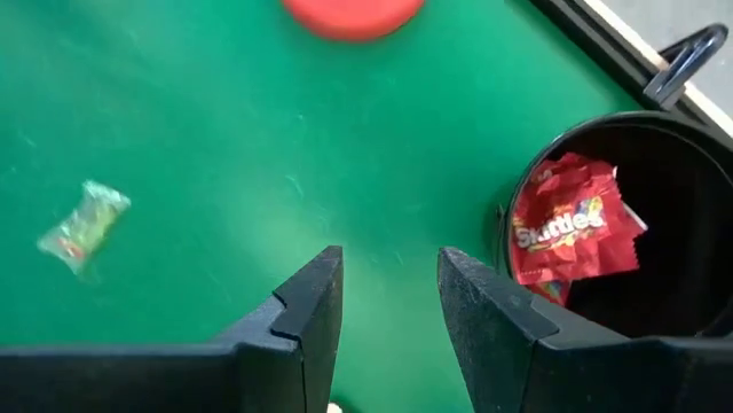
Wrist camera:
To be level with the black cup seen at (676, 282), the gripper must still advance 116 mm.
In my own camera frame, to point at the black cup seen at (676, 282) I have to go down.
In the pointing direction, the distance still to close between the jaws and the red wrapper seen at (569, 224) is 133 mm.
The red wrapper seen at (569, 224) is positioned to the gripper's right.
